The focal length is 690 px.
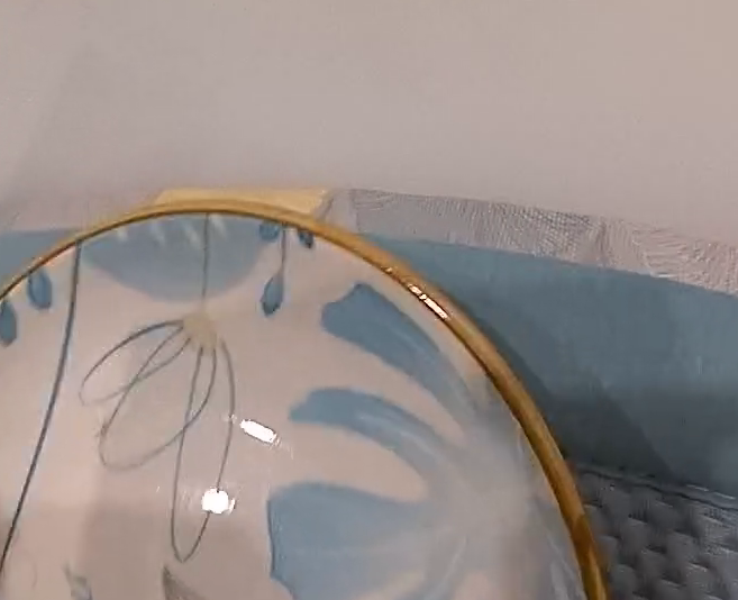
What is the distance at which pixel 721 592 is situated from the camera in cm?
9.8

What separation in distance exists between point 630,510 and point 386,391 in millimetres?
50

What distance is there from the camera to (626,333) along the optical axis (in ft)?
0.397

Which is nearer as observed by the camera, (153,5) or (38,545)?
(38,545)

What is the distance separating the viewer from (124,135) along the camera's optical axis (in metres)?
0.211

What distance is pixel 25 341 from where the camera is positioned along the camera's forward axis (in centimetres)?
17.5

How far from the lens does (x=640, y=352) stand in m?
0.119

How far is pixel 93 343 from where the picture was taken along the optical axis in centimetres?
16.8

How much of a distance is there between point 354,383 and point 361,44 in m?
0.105

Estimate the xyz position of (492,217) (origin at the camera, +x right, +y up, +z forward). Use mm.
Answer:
(25, 18, 140)

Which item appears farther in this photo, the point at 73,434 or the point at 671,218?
the point at 73,434

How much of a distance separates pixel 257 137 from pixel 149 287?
0.052 m

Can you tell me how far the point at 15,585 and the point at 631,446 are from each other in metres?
0.163

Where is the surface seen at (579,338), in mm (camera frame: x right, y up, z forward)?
(39, -6, 124)

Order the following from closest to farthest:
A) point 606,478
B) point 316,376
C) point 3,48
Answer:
point 606,478, point 316,376, point 3,48

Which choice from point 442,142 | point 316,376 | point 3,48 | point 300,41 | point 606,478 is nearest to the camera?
point 606,478

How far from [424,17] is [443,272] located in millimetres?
87

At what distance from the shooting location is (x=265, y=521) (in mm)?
135

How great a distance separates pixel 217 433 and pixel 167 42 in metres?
0.151

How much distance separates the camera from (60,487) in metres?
0.165

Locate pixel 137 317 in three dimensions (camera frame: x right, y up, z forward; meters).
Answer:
(-0.056, -0.003, 0.163)

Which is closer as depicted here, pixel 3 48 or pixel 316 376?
pixel 316 376

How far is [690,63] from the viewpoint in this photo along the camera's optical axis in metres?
0.148
